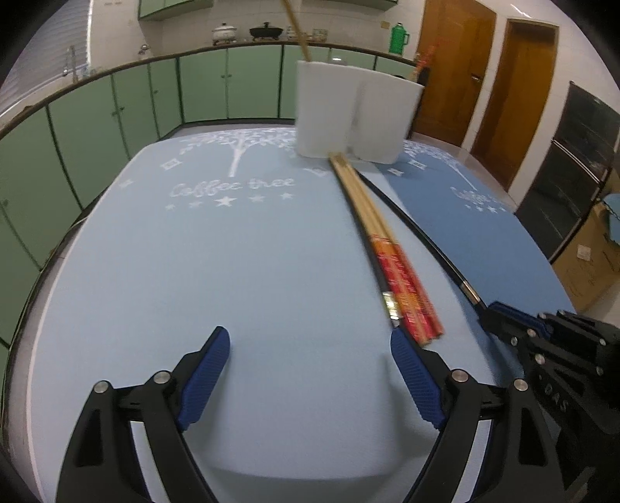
* **range to the surface at <277, 133> (mm):** 318
* **range to the wooden chopsticks at pixel <381, 240> (mm):** 181
* **range to the surface at <345, 310> (mm):** 144
* **range to the surface at <315, 115> (mm):** 230
* **range to the surface at <193, 385> (mm):** 70
* **range to the surface at <286, 163> (mm):** 256
* **estimated depth of the surface at <301, 215> (mm):** 197
